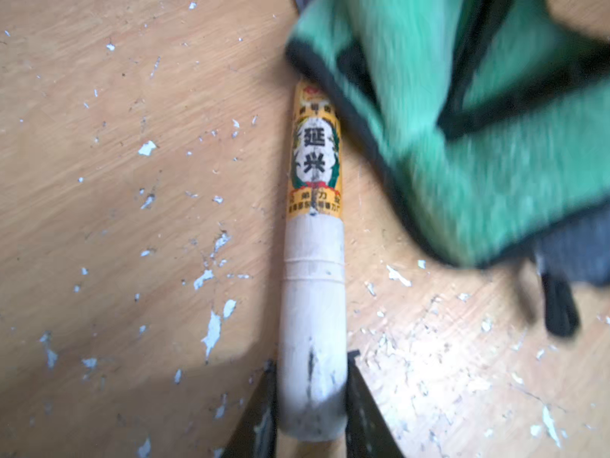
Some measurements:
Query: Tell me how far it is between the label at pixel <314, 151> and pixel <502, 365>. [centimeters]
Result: 11.7cm
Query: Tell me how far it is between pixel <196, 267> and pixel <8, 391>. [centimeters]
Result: 7.2cm
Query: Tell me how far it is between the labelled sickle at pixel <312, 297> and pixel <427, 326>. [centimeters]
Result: 5.6cm
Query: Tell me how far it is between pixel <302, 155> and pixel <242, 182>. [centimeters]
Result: 3.1cm
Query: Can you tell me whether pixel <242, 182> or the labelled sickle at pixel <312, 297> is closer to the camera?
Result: The labelled sickle at pixel <312, 297>
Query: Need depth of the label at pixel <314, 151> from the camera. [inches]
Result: 4.2in
